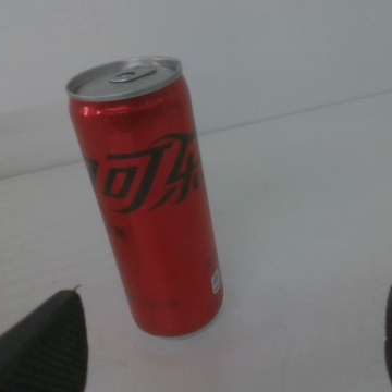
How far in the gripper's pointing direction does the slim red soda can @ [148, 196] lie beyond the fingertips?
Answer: Something like 10.5 centimeters.
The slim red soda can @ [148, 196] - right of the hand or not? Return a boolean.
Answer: false
